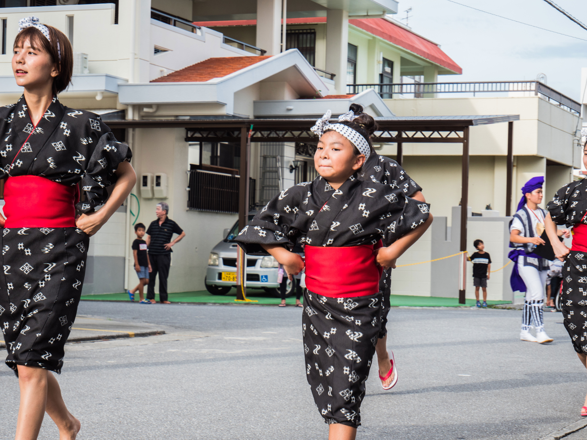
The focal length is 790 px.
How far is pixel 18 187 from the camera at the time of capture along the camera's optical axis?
3.41 meters

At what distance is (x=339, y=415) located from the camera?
348 centimetres

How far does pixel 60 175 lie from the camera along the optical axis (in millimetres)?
3430

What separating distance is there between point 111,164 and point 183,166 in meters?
14.6

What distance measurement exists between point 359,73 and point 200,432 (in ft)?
81.1

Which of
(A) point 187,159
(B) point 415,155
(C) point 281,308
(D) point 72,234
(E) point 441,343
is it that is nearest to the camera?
(D) point 72,234

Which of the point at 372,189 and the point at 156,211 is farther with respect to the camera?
the point at 156,211

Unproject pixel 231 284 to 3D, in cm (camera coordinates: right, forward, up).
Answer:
(-130, 1652, -135)

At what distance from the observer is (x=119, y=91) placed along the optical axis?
54.0 feet

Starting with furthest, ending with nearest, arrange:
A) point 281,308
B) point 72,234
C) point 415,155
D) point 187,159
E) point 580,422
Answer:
1. point 415,155
2. point 187,159
3. point 281,308
4. point 580,422
5. point 72,234

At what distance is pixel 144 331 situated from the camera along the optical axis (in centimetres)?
959

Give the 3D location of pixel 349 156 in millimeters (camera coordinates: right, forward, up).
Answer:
(257, 3645, 295)

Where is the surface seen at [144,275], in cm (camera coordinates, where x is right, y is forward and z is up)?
(-287, 1509, -107)

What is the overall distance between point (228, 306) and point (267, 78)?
7.29 metres

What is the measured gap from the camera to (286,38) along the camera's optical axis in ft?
83.2

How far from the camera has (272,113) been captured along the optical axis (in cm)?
1978

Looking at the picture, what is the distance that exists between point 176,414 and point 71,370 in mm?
2005

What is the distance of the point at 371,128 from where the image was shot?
518cm

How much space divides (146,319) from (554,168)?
857 inches

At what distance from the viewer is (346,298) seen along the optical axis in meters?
3.55

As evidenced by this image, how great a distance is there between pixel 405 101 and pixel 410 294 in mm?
8728

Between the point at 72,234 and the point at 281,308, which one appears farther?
the point at 281,308
